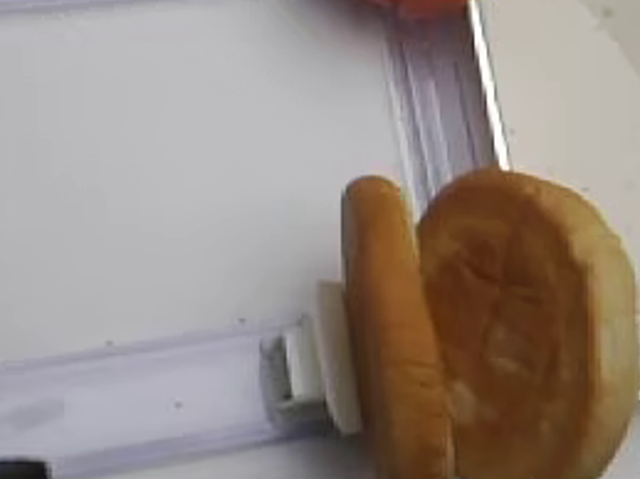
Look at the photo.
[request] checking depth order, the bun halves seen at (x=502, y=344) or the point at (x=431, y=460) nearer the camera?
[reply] the point at (x=431, y=460)
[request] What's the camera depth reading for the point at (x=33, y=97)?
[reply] 14.2 inches
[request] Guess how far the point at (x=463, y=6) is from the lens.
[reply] 13.9 inches
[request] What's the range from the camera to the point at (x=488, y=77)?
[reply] 14.1 inches
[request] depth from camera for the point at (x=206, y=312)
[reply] 14.0 inches
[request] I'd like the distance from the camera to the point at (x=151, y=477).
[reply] 13.5 inches
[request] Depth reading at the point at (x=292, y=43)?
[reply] 14.8 inches
